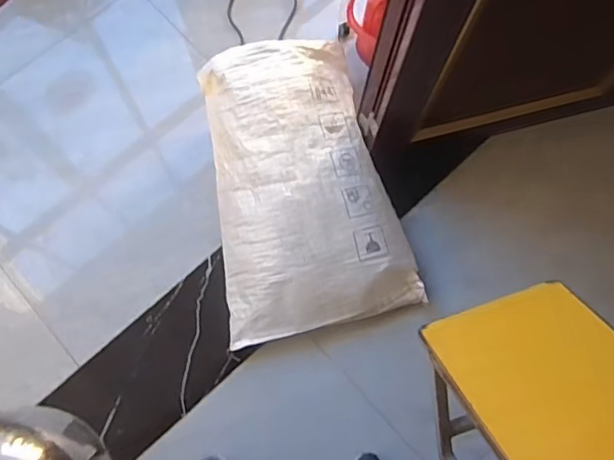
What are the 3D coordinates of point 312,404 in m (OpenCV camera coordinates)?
(0.014, 0.444, 1.374)

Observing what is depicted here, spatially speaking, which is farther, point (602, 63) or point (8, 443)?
point (602, 63)

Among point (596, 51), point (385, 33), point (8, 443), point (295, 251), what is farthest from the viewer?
point (596, 51)

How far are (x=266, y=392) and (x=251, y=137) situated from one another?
2.098 ft

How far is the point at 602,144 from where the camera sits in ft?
5.256

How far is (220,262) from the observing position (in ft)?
4.664

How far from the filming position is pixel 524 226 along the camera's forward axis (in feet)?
5.367

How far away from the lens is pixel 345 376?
1.381 metres

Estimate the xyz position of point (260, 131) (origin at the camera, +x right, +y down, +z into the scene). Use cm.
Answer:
(-11.3, -23.9, 130.6)

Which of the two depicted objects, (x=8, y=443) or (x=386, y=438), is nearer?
(x=8, y=443)

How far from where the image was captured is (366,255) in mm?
1301

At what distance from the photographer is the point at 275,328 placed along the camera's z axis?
130.9 centimetres

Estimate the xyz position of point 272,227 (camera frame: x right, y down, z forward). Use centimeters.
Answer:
(-8.2, -0.6, 128.4)

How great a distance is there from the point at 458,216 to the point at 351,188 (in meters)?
0.461

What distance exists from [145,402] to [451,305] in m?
0.907

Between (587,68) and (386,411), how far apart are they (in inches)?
43.73

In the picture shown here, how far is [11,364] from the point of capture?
1412 mm

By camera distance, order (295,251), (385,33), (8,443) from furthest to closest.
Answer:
(295,251) > (385,33) > (8,443)

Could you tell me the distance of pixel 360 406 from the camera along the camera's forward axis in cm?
137.2

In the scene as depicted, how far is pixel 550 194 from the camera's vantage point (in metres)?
1.637

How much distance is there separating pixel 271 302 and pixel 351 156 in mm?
402

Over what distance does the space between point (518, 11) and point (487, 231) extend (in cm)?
61.6
